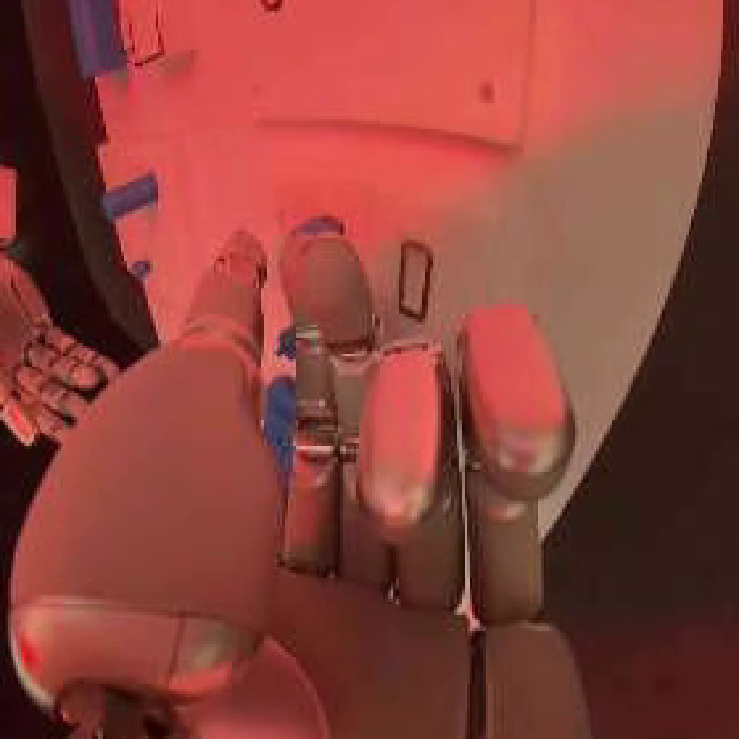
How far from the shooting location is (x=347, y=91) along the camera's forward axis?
0.349 feet

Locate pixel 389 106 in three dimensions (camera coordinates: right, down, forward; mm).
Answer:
(9, -65, 101)

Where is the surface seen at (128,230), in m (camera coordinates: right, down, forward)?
(-0.217, -0.105, 0.266)

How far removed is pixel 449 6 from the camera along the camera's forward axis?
7.8cm

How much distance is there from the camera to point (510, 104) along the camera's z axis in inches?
3.28

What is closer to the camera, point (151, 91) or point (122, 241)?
point (151, 91)

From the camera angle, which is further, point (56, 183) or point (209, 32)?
point (56, 183)

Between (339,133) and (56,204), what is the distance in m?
0.66

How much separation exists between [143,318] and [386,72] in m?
0.39

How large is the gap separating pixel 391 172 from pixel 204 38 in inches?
4.50

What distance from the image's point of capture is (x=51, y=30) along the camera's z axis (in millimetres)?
239

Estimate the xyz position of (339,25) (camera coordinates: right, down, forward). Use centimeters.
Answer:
(-0.5, -8.9, 9.6)

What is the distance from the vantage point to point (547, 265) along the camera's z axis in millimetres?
102

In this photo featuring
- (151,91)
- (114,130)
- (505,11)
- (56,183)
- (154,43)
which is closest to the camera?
(505,11)

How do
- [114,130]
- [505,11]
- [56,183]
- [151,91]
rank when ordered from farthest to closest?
[56,183], [114,130], [151,91], [505,11]

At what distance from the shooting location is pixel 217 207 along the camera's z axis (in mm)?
183

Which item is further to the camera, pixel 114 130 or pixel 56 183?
pixel 56 183

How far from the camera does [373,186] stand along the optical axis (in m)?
0.12

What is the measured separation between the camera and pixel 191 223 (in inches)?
8.01

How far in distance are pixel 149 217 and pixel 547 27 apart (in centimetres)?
27.1

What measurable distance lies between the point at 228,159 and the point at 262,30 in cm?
6.3

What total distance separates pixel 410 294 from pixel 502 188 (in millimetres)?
45

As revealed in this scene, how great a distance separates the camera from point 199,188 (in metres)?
0.18
